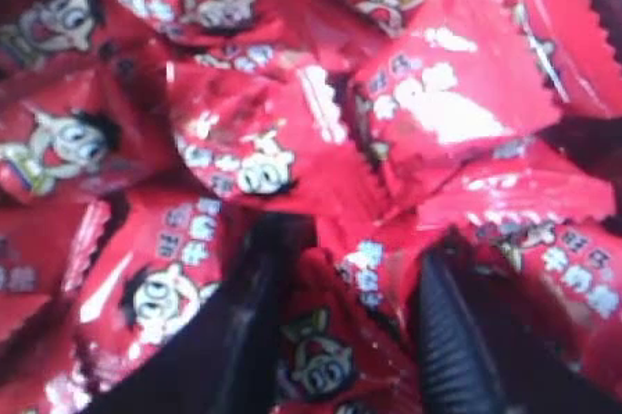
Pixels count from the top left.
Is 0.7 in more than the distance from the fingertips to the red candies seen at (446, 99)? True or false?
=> false
